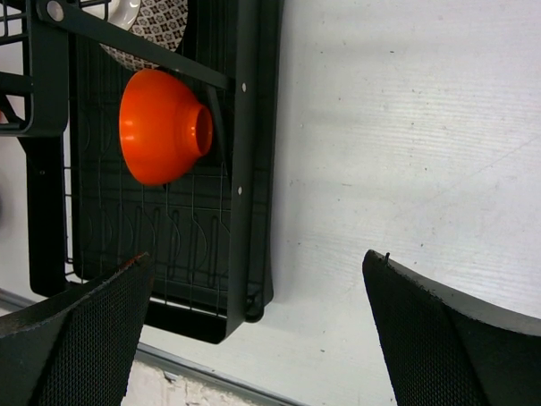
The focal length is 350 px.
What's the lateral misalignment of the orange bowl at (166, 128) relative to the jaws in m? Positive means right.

-0.082

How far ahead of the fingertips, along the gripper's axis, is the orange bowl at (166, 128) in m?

0.166

